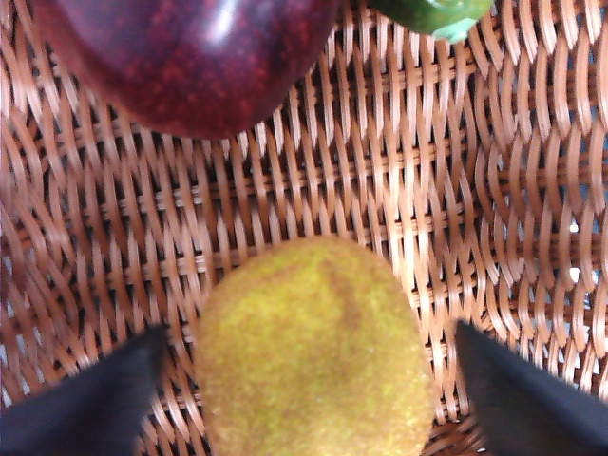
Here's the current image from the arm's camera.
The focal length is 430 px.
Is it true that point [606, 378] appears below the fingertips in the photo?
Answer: Yes.
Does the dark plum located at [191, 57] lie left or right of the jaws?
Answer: Left.
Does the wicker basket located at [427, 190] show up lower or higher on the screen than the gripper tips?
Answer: Higher.
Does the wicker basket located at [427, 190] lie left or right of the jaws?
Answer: Right.
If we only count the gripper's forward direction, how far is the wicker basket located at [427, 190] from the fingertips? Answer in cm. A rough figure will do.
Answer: Around 3 cm.
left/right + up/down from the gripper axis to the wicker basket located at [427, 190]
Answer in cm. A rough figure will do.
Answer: Right: 4 cm; up: 3 cm.
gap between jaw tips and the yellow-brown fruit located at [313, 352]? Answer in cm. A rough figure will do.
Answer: Around 3 cm.
